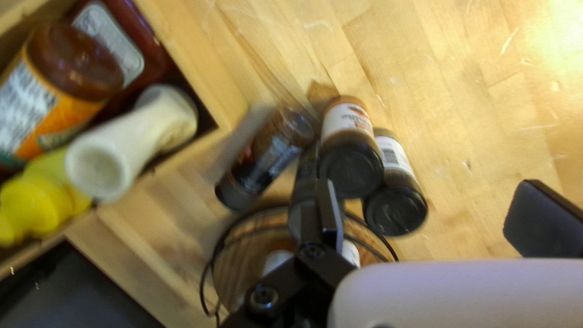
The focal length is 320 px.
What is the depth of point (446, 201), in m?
0.336
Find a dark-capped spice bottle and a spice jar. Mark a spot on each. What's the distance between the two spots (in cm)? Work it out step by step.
Dark-capped spice bottle: pixel (286, 134), depth ≈ 27.7 cm
Spice jar: pixel (351, 164), depth ≈ 20.9 cm
Gap across the image ≈ 5.1 cm
Depth gap = 27.7 - 20.9 = 6.8 cm
Straight-line distance = √(gap across the image² + depth gap²) = √(5.1² + 6.8²) = 8.5 cm
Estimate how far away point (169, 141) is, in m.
0.247
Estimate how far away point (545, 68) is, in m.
0.266
